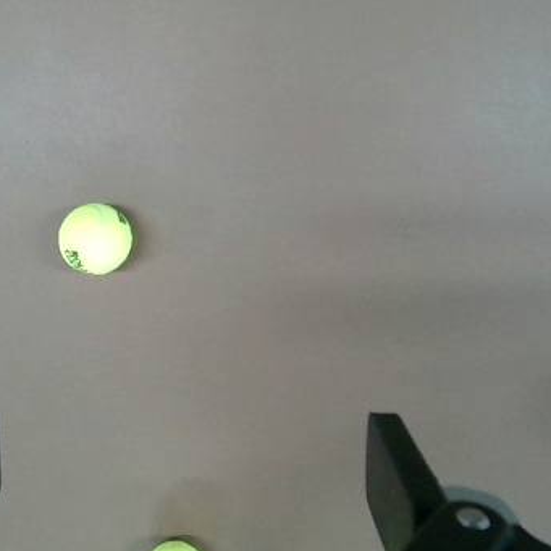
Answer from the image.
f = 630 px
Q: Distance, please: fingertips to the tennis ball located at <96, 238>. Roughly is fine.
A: 0.43 meters
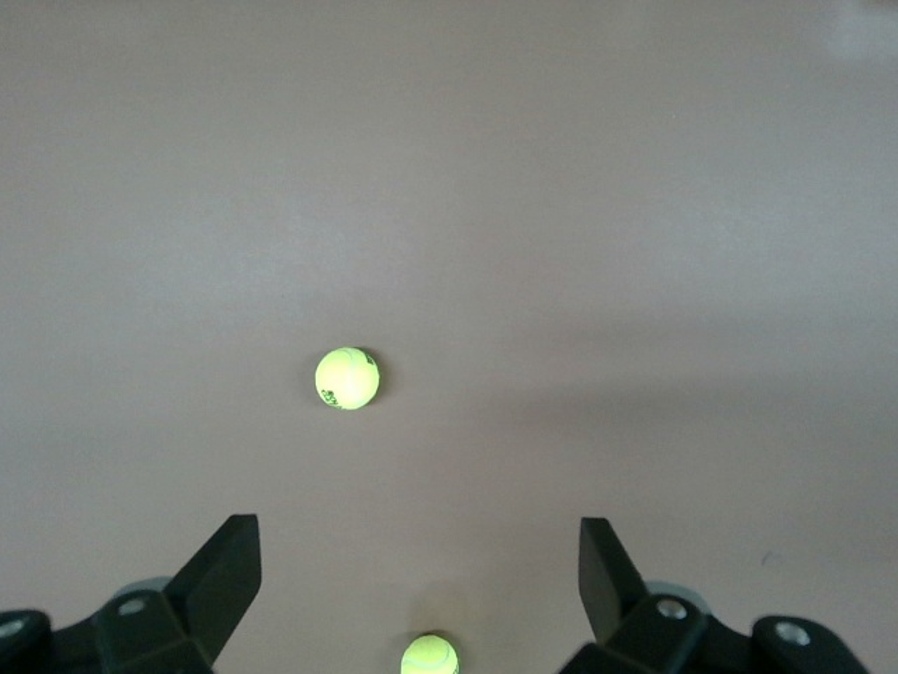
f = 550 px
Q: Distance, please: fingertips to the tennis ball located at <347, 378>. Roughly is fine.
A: 0.43 meters
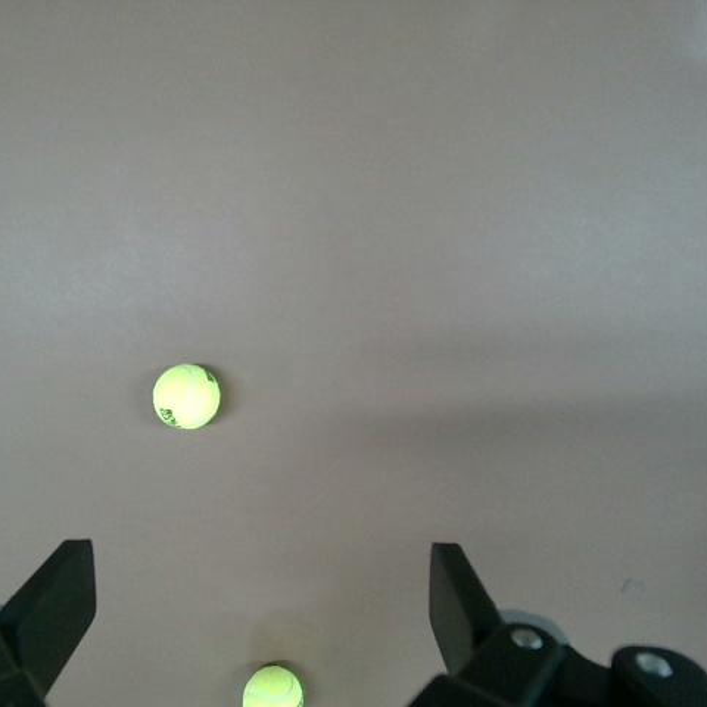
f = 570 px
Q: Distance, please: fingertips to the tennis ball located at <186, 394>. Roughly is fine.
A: 0.43 meters
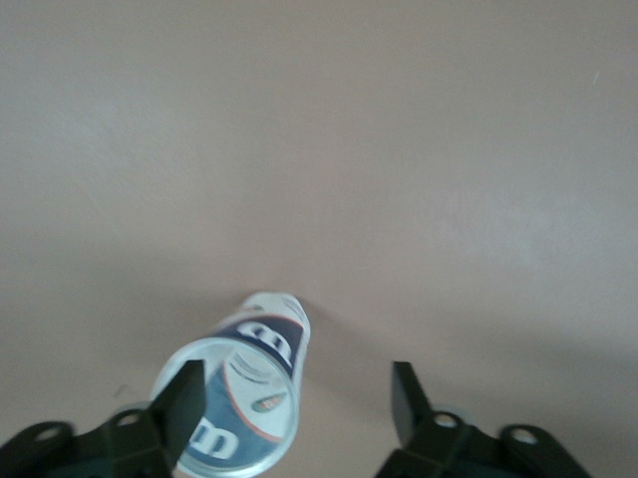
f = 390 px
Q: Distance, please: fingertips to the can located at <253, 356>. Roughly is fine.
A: 0.05 meters
